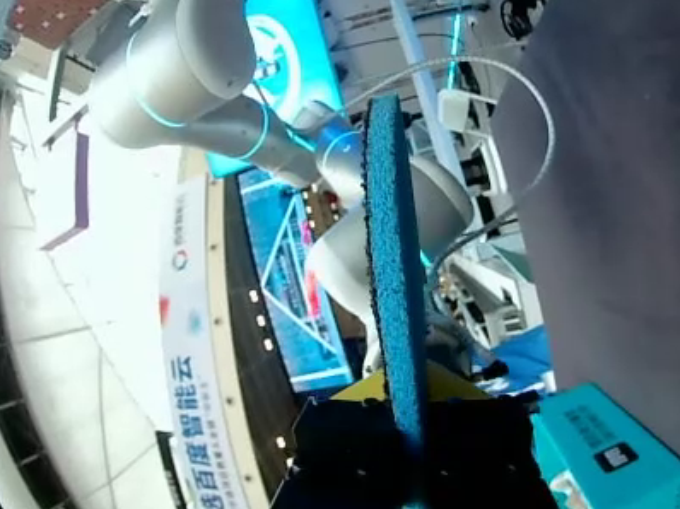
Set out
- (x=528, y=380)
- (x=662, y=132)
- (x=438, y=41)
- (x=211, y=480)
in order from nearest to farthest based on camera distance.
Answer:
(x=662, y=132) < (x=528, y=380) < (x=438, y=41) < (x=211, y=480)

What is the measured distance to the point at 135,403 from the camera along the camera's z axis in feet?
17.930

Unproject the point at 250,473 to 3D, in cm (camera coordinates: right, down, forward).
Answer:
(-181.1, 392.3, 554.3)

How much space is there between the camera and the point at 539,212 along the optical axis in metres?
0.677

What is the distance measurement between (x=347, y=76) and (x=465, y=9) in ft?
6.112

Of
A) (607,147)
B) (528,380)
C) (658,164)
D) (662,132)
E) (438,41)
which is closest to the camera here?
(662,132)

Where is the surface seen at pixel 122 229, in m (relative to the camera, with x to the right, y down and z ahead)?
(-3.708, -0.316, 5.283)

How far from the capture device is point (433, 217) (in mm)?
348

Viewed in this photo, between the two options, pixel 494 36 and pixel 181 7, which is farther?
pixel 494 36

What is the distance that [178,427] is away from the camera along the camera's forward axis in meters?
5.772

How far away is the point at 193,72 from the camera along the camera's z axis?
271mm

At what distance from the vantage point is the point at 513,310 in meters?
2.377

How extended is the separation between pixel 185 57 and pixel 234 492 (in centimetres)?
715.6

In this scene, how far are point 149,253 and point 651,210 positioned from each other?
22.283 feet

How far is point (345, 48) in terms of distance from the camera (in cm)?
358.8

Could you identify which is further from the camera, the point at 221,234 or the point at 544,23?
the point at 221,234

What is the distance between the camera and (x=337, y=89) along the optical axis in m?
1.349

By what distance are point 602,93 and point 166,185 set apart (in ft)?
22.877

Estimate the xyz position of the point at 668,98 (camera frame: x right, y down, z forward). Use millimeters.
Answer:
(279, -134, 193)

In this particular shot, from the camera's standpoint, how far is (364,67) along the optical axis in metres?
3.882

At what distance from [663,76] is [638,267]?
243mm

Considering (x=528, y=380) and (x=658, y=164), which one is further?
(x=528, y=380)

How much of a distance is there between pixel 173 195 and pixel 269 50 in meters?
5.679
